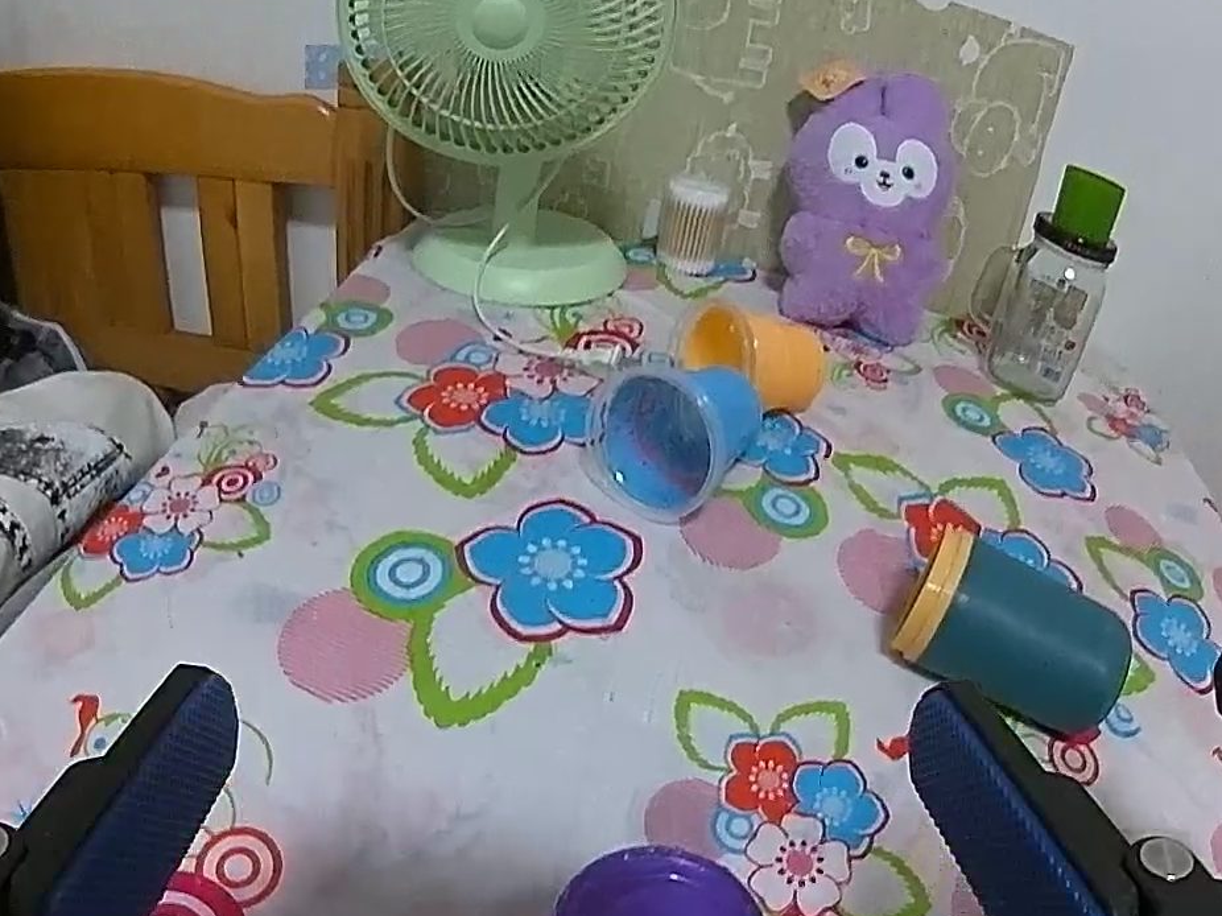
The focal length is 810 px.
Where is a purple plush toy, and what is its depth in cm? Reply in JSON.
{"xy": [871, 165], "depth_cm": 58.0}
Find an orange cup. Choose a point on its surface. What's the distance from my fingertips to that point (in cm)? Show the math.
Where the fingertips would meet: at (564, 650), depth ≈ 13.1 cm
Orange cup: at (783, 357), depth ≈ 46.9 cm
Forward = object depth − fingertip depth = 46.9 − 13.1 = 33.8 cm
Right of the fingertips ≈ 12.9 cm
Down from the fingertips ≈ -8.3 cm
Straight-line distance = √(forward² + right² + down²) = √(33.8² + 12.9² + (-8.3)²) = 37.1 cm
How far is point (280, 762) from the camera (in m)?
0.273
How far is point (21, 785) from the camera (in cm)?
23.5
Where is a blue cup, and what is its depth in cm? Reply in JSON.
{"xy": [665, 440], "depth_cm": 43.3}
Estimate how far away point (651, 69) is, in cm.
49.1
